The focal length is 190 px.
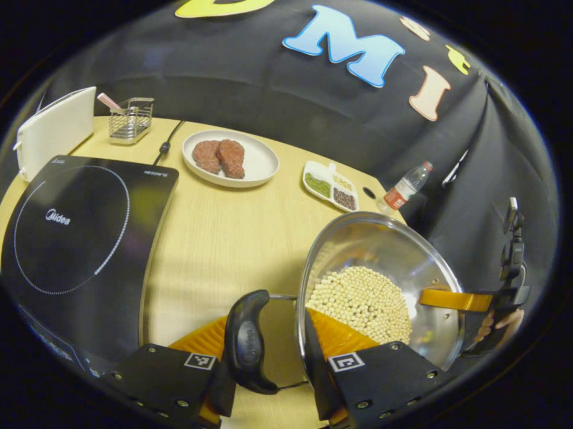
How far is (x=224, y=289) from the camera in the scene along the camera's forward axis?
0.211 metres

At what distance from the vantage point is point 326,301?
192 millimetres

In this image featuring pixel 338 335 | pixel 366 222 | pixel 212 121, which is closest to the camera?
pixel 338 335

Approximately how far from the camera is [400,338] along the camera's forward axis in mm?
174

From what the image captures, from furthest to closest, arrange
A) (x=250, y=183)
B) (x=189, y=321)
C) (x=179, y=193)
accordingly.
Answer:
1. (x=250, y=183)
2. (x=179, y=193)
3. (x=189, y=321)

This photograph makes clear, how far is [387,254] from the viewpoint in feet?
0.838

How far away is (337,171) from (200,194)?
1.601 ft

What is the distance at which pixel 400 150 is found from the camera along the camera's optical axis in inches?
27.54

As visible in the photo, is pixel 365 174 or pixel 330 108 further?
pixel 365 174

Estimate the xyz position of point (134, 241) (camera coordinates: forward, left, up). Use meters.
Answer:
(0.151, 0.159, -0.031)

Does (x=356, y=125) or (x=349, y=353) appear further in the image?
(x=356, y=125)

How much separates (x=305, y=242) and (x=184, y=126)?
0.502 m

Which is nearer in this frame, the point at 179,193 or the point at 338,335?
the point at 338,335

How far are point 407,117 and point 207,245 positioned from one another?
2.793 ft

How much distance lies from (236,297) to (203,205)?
0.561ft

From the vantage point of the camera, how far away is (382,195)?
2.287 ft

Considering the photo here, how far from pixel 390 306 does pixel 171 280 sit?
299mm

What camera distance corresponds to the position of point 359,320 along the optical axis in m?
0.184

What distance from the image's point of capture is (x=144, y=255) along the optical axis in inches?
5.86

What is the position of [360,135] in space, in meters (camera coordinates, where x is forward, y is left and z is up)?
(0.631, -0.284, 0.341)

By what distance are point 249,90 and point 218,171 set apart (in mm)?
343

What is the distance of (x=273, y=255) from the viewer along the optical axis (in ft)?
0.925

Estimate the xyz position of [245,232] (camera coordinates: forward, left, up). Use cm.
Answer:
(29.0, 6.4, -3.1)
